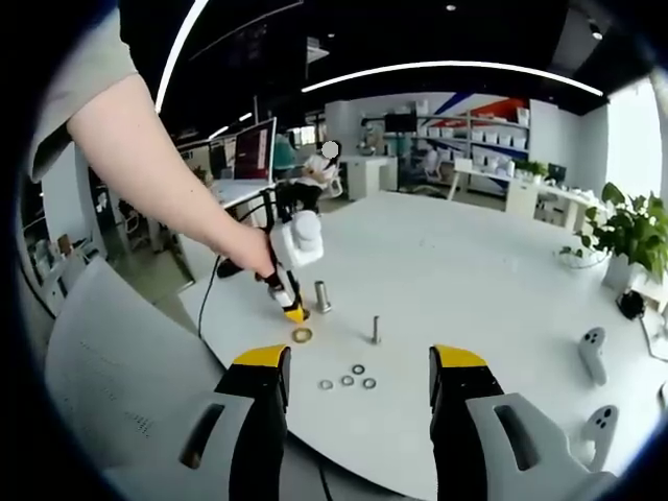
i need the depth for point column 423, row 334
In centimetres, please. 34.3 cm.
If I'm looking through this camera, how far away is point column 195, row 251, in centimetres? 165.9 cm.
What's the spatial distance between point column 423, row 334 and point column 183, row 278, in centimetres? 251.8 cm.
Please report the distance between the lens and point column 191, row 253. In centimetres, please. 163.6 cm.
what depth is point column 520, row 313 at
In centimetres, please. 34.5 cm.
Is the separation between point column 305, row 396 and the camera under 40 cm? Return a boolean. True
